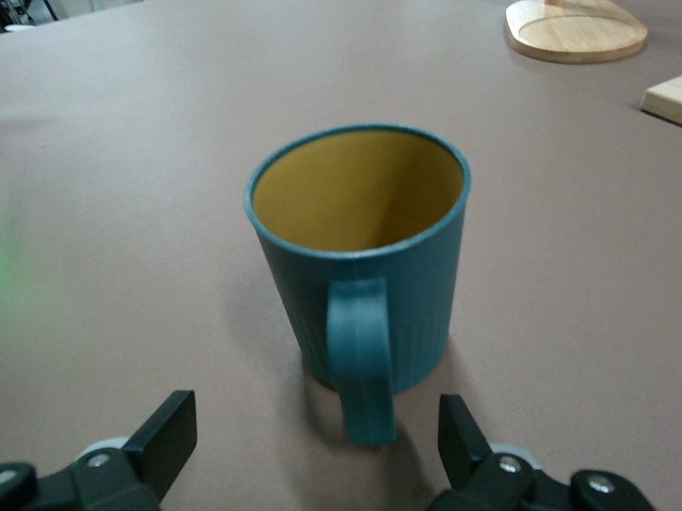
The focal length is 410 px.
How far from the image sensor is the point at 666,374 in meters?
0.184

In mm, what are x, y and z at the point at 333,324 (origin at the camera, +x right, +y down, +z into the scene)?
(-3, 19, 121)

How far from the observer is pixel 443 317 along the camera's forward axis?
175mm

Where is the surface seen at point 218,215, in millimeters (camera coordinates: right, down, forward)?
(-94, -33, 308)

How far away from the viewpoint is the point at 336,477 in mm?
170

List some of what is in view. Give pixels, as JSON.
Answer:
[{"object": "cup", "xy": [363, 244]}]

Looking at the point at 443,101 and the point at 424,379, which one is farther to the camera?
the point at 443,101

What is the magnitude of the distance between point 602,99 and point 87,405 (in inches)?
17.71

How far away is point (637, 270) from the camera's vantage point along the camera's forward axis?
0.745 ft

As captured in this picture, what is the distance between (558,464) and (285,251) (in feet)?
0.453

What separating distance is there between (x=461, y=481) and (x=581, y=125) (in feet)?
1.080

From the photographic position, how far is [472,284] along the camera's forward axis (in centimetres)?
23.4

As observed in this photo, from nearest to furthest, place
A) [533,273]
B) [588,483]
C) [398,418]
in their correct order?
[588,483] < [398,418] < [533,273]

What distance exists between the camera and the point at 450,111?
0.383 m

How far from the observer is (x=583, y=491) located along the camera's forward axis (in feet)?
0.305

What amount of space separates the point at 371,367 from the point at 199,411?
11.7cm

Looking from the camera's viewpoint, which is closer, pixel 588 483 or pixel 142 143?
pixel 588 483

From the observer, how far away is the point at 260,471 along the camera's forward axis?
175mm
